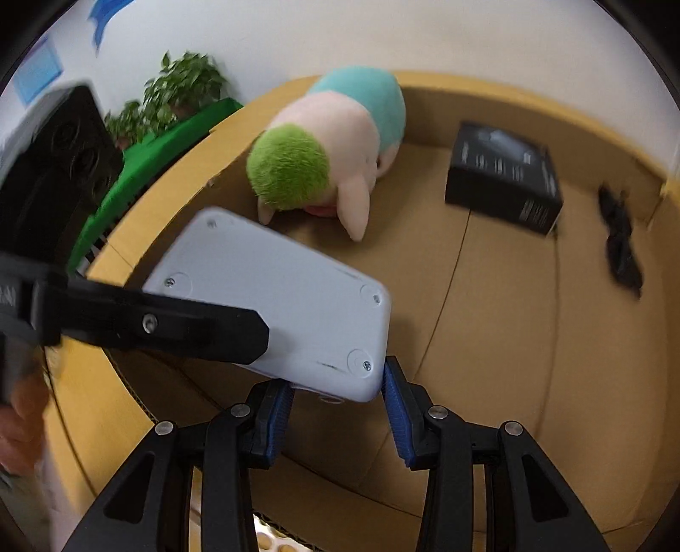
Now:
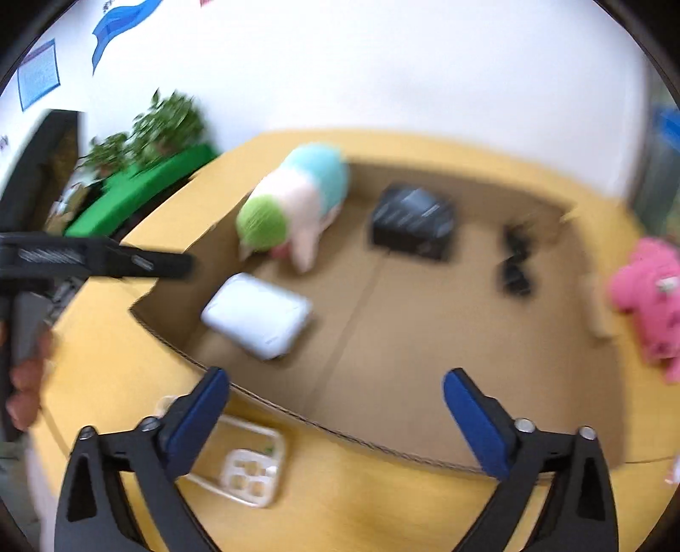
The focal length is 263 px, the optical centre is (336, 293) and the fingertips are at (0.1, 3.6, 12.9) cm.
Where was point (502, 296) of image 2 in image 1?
[613, 285]
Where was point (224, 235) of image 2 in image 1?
[233, 191]
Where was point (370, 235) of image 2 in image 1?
[443, 190]
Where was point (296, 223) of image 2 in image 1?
[341, 164]
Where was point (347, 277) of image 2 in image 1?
[420, 251]
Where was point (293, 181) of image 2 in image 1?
[331, 104]
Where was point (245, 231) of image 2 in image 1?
[259, 180]
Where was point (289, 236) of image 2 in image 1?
[333, 184]
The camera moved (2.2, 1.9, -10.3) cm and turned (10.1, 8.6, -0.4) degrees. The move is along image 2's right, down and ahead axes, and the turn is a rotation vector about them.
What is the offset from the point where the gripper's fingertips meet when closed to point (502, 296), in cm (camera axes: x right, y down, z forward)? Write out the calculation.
In image 1: (613, 285)
Lens distortion: too large to triangulate
Depth by eye ≈ 26.4 cm
Right of the camera ≈ 19.5 cm
Down from the camera ≈ 0.3 cm
From the fingertips = (right, down, depth) − fingertips = (19.5, 0.3, 26.4) − (0.1, 3.6, 12.9) = (19.4, -3.3, 13.5) cm
Would closing now pinch that exact spot? no
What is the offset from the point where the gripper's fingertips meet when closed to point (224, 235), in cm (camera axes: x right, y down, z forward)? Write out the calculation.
In image 1: (233, 191)
Lens distortion: large, but it has little effect on this depth
With the camera's turn undone = (233, 191) rotated by (-10.1, -8.6, 0.4) degrees = (192, 235)
Shift in x = 192 − 224 = -32 px
Pixels from centre = 192 − 336 = -144 px
Depth = (focal length × move right − pixels from centre × move ahead) / shift = (263 × 2.2 − (-144) × (-10.3)) / (-32) = (578.6 − 1483.2) / (-32) = -904.6 / (-32) = 28.3 cm
Right of the camera ≈ -13.0 cm
Down from the camera ≈ -6.7 cm
From the fingertips = (right, down, depth) − fingertips = (-13.0, -6.7, 28.3) − (0.1, 3.6, 12.9) = (-13.1, -10.3, 15.4) cm
Would closing now pinch that exact spot? no
